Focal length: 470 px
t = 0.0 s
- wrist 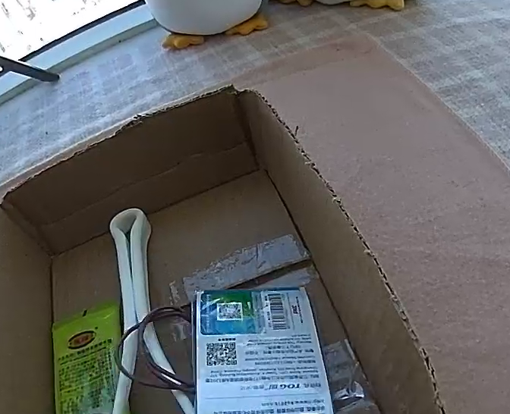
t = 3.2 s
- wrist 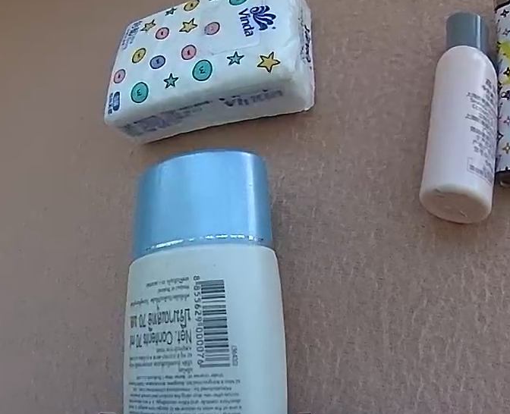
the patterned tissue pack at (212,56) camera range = 15.4 cm
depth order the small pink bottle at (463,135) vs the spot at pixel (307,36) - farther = the spot at pixel (307,36)
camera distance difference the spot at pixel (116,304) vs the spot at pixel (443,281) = 4.0 cm
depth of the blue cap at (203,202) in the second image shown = 12.8 cm
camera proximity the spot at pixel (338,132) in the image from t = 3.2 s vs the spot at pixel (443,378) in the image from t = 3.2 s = the spot at pixel (443,378) in the image from t = 3.2 s
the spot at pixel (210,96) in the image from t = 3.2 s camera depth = 15.5 cm
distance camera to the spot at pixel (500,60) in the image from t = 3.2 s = 13.4 cm
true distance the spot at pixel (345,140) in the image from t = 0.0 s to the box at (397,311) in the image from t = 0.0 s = 17.6 cm
